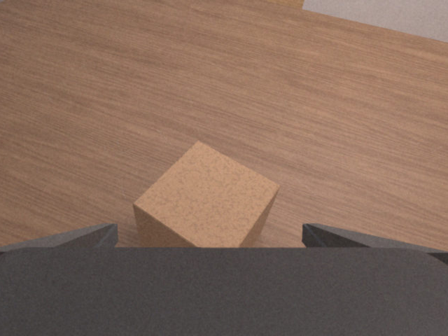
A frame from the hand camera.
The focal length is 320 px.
the spot at pixel <214, 16> depth ... 62 centimetres.
camera range to the box at <204, 203> ... 24 centimetres.
the spot at pixel <238, 14> depth from viewpoint ... 63 centimetres.
